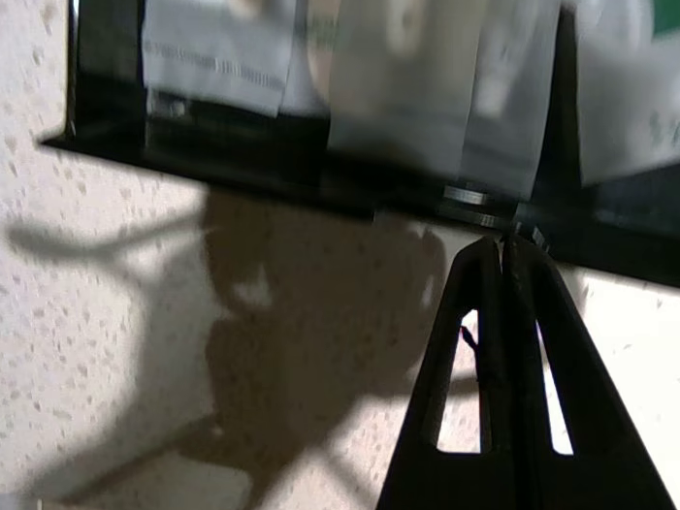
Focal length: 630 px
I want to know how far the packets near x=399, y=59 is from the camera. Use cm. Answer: 18
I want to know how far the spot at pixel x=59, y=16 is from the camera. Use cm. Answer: 22
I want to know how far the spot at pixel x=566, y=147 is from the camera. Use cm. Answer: 19
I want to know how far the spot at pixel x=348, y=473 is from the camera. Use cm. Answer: 26
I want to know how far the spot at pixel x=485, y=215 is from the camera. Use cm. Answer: 18
